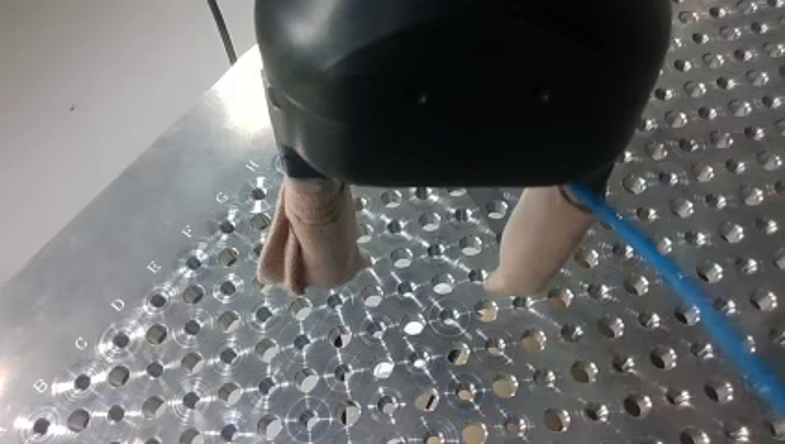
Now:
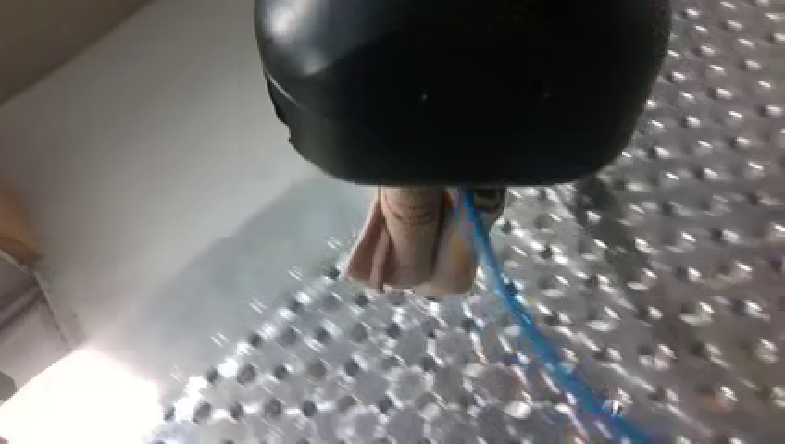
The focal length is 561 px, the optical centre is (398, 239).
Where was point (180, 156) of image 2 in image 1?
out of view
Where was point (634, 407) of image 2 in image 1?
[505, 314]
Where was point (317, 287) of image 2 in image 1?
[212, 243]
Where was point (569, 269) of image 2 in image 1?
[445, 205]
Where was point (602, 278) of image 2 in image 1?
[472, 210]
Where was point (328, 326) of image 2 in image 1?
[231, 278]
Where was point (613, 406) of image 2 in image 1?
[490, 314]
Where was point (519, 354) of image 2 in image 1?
[411, 282]
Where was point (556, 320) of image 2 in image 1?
[439, 251]
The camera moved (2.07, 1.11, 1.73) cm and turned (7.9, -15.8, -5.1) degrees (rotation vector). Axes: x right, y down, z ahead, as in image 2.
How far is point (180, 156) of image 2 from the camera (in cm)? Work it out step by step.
Same point in image 1: out of view, so can't triangulate
Depth by eye ≈ 147.5 cm
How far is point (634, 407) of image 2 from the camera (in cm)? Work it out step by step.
Same point in image 1: (505, 314)
Lens distortion: small
Corrected for the turn = (505, 314) rotated by (-7.9, 15.8, 5.1) degrees = (673, 425)
Shift in x = 673 − 634 = 39 px
Pixels from centre = 673 − 398 = 275 px
Depth = (focal length × move right − pixels from centre × move ahead) ÷ shift = (561 × 2.07 − 275 × 1.73) ÷ 39 = (1161.27 − 475.75) ÷ 39 = 685.52 ÷ 39 = 17.6 cm
